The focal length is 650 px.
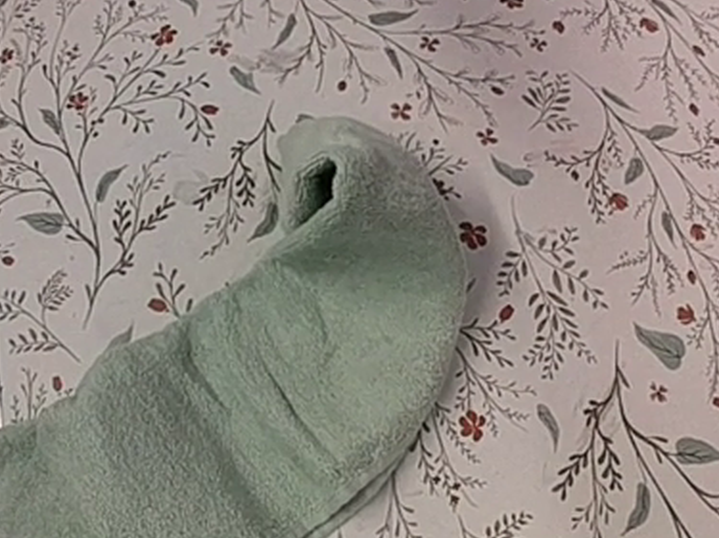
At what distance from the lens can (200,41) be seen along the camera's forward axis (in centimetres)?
42.0

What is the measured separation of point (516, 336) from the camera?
0.329m

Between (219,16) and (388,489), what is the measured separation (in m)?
0.332

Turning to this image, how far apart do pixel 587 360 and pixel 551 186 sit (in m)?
0.105

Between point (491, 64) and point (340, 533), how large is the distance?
0.299m

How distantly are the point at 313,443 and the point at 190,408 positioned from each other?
6.2cm

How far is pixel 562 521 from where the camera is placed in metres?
0.289

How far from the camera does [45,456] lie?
298mm

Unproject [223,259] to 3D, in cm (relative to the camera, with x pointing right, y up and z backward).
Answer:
(-7.4, 0.5, -35.1)

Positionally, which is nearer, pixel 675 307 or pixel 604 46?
pixel 675 307

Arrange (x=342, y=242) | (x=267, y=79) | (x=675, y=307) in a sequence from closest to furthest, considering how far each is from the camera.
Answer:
1. (x=342, y=242)
2. (x=675, y=307)
3. (x=267, y=79)

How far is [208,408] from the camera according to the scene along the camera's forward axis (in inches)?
12.24

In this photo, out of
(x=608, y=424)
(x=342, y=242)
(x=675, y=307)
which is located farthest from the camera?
(x=675, y=307)

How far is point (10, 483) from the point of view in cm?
29.1

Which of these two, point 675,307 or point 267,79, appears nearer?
point 675,307

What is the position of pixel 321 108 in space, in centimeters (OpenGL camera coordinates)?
(-2.3, 9.9, -39.3)

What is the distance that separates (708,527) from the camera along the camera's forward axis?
283mm

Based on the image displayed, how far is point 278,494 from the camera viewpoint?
295mm

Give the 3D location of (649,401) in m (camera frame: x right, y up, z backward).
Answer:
(0.151, -0.069, -0.313)

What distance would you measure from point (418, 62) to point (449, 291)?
0.545ft

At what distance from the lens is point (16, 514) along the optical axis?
28.5 cm

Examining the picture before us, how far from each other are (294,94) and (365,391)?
0.633 ft

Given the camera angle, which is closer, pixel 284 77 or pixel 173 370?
pixel 173 370
